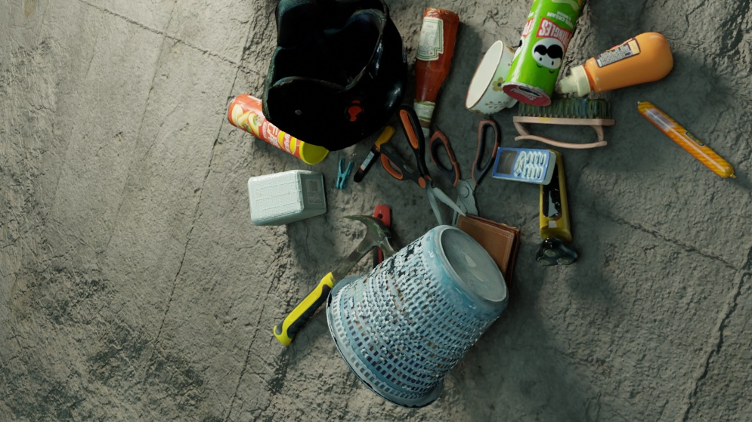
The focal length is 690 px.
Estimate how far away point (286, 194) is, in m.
1.209
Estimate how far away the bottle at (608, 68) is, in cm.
94.0
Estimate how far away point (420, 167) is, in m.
1.101
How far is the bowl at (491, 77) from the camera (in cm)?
104.4
